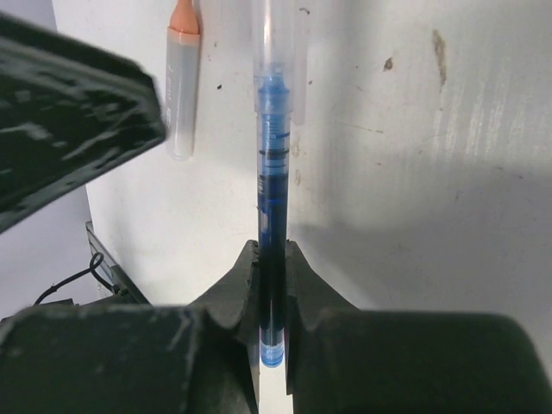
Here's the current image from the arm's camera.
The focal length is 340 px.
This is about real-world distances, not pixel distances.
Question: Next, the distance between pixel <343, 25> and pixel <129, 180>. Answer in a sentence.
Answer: They're about 31.0 cm apart.

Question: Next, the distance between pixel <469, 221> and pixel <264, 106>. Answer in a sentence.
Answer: They're about 6.7 cm apart.

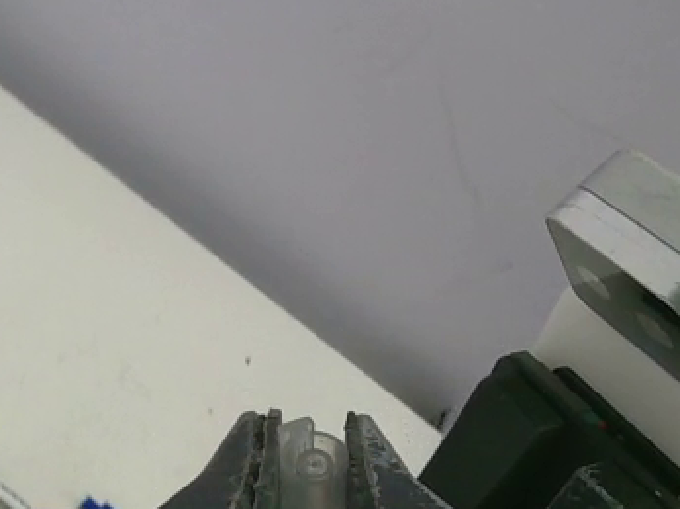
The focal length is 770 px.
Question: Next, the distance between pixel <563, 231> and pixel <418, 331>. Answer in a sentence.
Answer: They're about 57.8 cm apart.

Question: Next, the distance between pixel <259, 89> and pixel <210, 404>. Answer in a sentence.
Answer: They're about 27.6 cm apart.

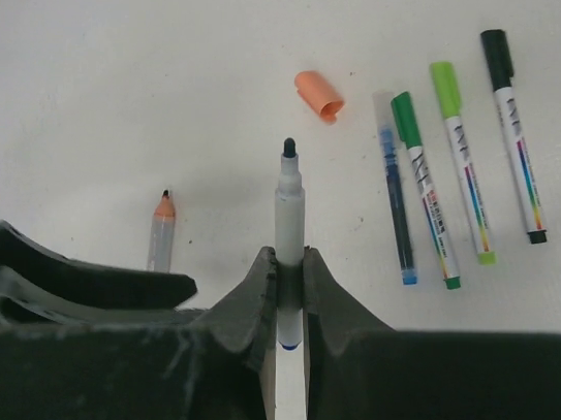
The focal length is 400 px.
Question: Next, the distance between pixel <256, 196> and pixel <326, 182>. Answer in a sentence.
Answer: They're about 6.9 cm apart.

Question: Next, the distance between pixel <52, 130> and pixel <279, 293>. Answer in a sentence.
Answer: They're about 52.8 cm apart.

